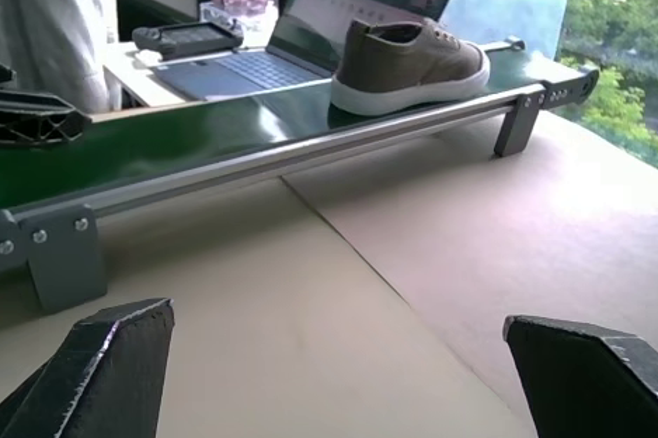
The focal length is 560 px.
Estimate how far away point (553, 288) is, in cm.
41.9
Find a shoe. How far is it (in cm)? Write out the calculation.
Location: (400, 65)
Edges: (409, 23), (411, 104)
Apparent size = √((411 − 409)² + (104 − 23)²) = 81 px
Real size ≈ 6.9 cm
Distance = focal length × real size / apparent size = 560 × 6.9 / 81 = 47.7 cm
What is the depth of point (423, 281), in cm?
41.2
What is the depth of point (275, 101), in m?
0.47
